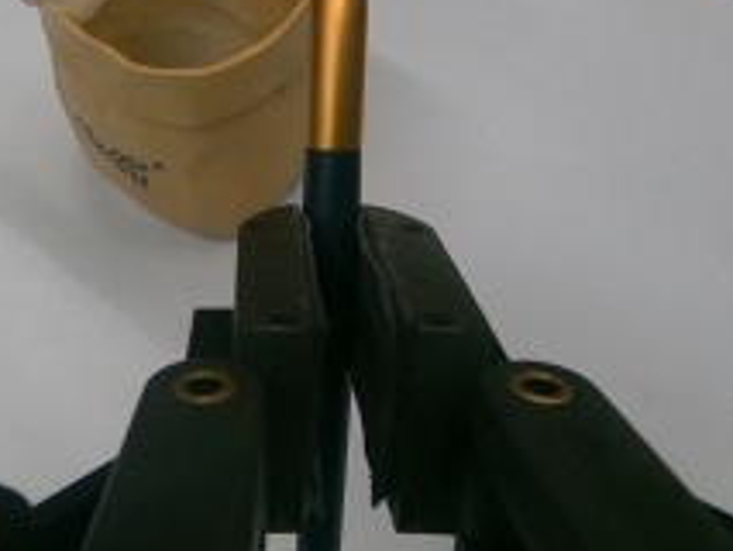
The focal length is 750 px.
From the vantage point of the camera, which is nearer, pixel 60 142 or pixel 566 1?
pixel 60 142

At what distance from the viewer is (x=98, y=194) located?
241mm

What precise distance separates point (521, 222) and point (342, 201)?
0.546ft

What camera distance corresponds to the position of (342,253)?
0.087 metres

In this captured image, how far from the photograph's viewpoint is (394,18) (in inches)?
11.13

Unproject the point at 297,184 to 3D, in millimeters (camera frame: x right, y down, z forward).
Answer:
(-23, -30, 247)

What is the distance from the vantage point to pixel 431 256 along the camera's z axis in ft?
0.273

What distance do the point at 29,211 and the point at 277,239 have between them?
184mm

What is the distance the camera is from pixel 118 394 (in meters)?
0.211

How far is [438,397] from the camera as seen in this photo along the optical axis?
7.3 centimetres

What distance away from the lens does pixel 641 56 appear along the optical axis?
10.94 inches

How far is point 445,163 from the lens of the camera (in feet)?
0.829

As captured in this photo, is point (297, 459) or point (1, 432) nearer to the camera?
point (297, 459)

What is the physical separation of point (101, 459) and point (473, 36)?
19.5 cm

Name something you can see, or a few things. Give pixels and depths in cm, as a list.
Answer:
- bear cup (177, 101): 17.3 cm
- slim brush (335, 18): 7.9 cm

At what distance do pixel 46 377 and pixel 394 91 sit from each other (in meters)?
0.151

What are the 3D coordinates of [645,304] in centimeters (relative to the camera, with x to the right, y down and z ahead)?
(8.1, 0.8, 23.2)

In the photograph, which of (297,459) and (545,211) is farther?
(545,211)
